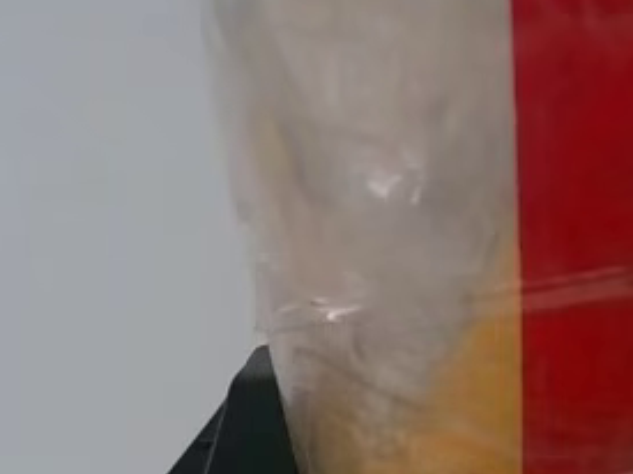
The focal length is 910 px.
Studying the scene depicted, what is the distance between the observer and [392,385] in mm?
61

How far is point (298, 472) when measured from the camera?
0.069 meters

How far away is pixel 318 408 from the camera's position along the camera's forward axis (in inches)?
2.56

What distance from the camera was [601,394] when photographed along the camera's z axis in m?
0.057

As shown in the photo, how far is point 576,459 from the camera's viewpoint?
5.8 cm

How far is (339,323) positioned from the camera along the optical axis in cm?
6.2
